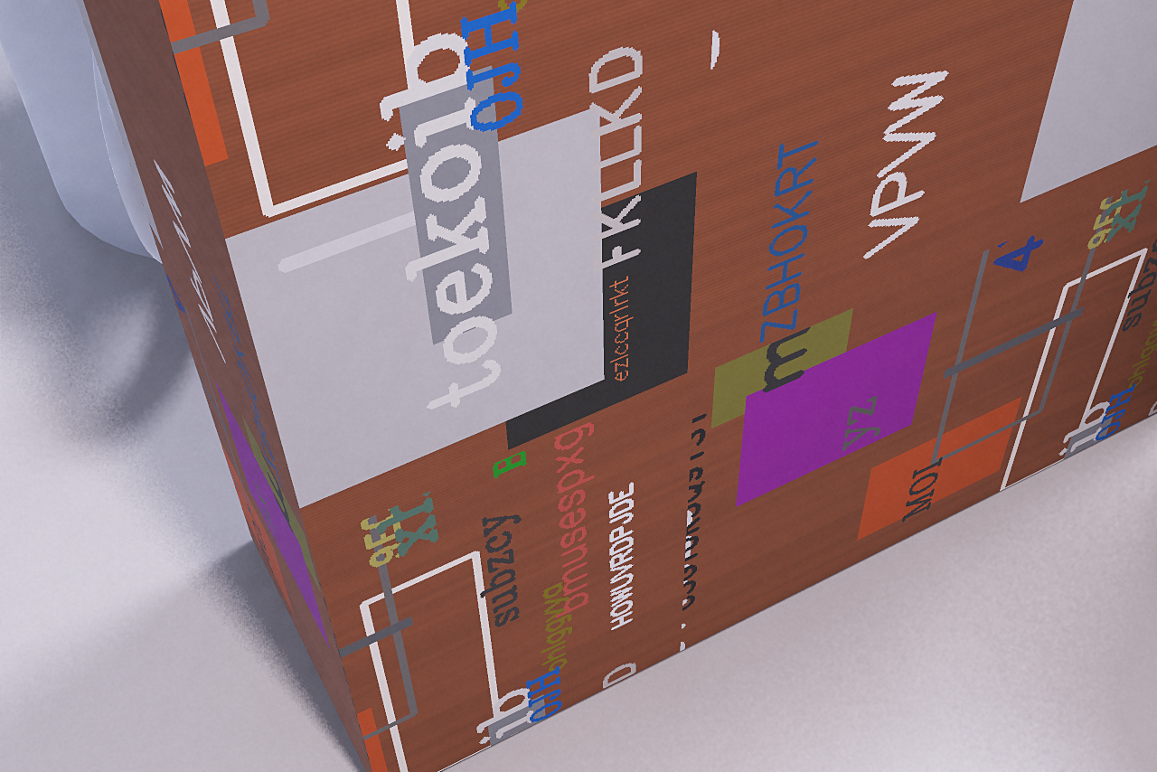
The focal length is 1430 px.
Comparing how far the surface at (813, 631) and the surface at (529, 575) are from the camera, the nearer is the surface at (529, 575).
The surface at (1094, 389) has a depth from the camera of 23.3 cm.
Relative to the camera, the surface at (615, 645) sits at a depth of 21.0 cm.
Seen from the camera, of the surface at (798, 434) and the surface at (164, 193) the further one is the surface at (798, 434).
